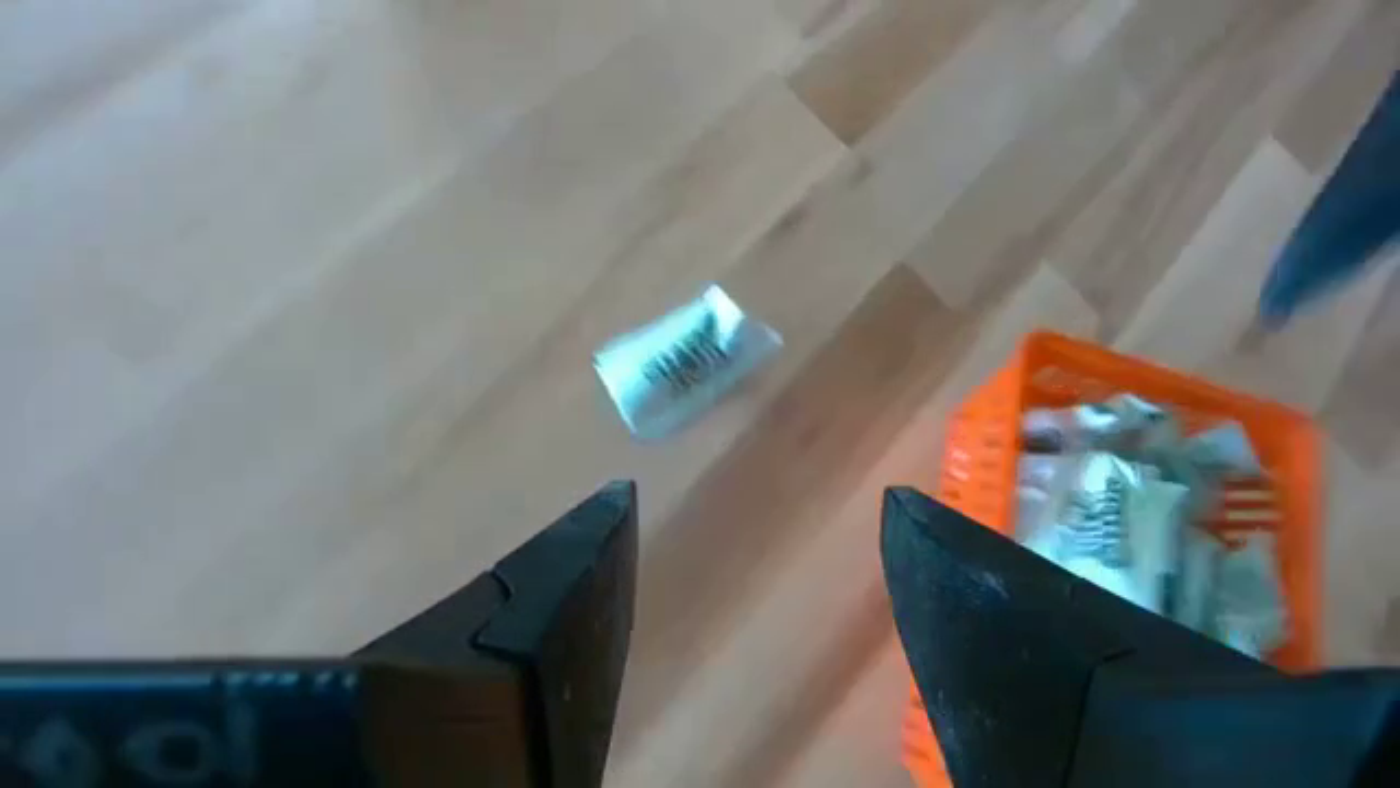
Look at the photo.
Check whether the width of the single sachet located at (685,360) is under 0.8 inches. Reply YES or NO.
NO
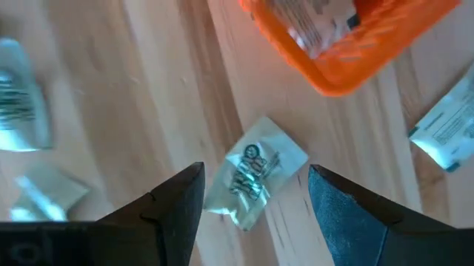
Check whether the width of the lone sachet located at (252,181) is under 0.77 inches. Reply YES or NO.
NO
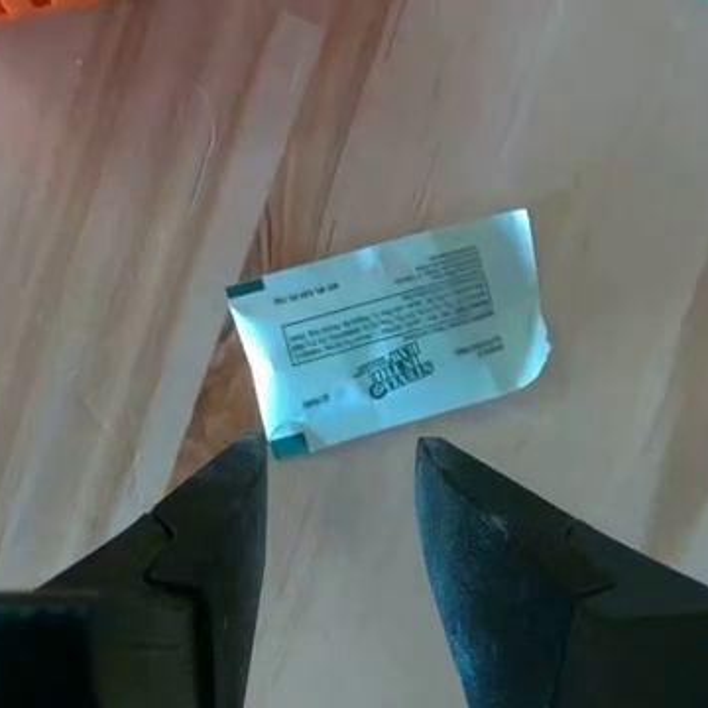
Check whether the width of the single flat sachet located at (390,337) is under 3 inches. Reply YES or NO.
YES
